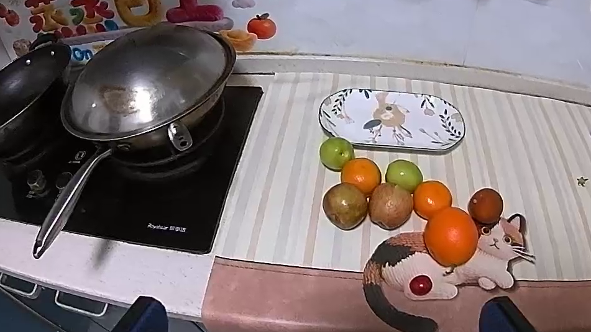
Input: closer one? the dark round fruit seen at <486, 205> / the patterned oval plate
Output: dark round fruit
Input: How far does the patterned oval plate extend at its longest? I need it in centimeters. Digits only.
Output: 28.0
